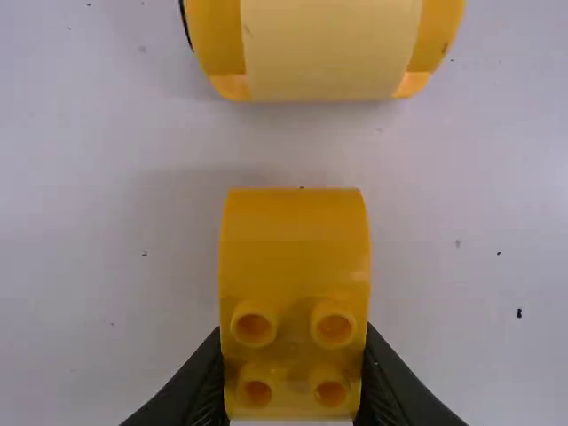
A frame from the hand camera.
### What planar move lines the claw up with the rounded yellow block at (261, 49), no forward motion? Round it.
0 inches left and 3 inches up

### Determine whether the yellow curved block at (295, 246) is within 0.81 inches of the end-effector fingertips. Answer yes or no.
no

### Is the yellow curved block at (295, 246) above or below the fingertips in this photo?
above

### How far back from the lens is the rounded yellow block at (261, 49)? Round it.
about 3 inches

